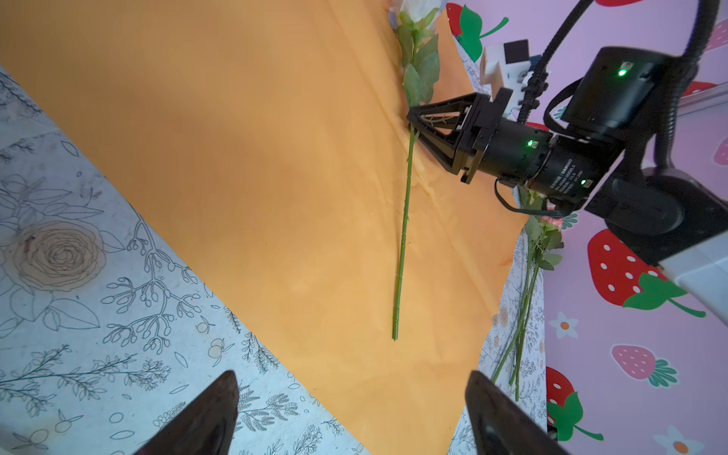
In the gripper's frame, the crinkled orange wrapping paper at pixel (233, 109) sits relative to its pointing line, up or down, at 0.08 m up.
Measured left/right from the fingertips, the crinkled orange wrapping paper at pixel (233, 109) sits 0.10 m to the left.
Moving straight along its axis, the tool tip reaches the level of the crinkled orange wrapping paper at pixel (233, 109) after 0.18 m.
